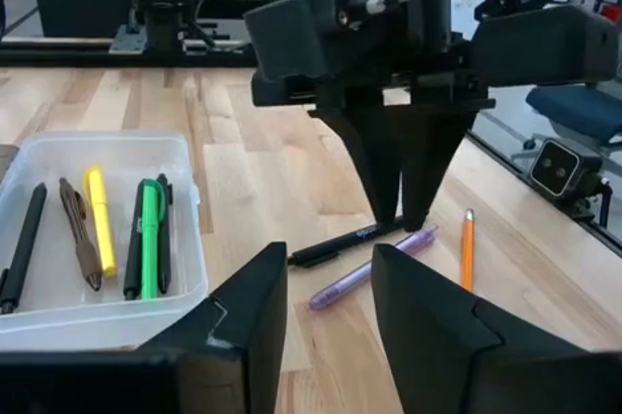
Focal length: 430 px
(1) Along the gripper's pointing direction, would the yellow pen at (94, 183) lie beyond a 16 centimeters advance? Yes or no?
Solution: Yes
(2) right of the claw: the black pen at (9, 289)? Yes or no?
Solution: No
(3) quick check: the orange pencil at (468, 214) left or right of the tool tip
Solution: Looks like right.
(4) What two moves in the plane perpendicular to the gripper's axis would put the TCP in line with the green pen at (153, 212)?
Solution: The sideways and vertical offset from the gripper's axis to the green pen at (153, 212) is 11.5 centimeters left and 7.4 centimeters down.
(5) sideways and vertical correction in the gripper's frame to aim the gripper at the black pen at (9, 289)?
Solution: To center the black pen at (9, 289) on the tool axis, the gripper moves 18.1 centimeters left and 9.2 centimeters down.
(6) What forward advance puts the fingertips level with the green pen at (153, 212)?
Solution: Approx. 19.8 centimeters.
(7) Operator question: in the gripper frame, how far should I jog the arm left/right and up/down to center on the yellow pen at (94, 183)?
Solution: To center the yellow pen at (94, 183) on the tool axis, the gripper moves 17.2 centimeters left and 6.3 centimeters down.
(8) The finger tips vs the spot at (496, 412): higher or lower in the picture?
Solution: In the picture, the finger tips appear higher than the spot at (496, 412).
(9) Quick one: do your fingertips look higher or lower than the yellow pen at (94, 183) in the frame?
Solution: The fingertips are lower in the frame.
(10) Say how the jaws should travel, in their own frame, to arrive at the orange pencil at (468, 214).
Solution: Go 14.5 centimeters right, 9.8 centimeters down and 25.1 centimeters forward.
